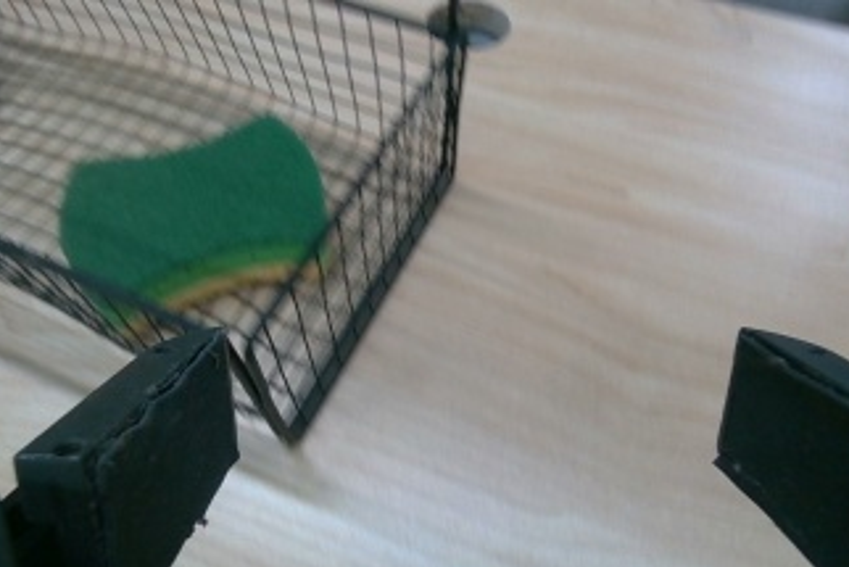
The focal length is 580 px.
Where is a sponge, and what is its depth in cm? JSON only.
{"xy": [193, 209], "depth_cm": 22.6}
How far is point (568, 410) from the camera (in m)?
0.211
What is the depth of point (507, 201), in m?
0.262
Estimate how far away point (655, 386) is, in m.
0.216
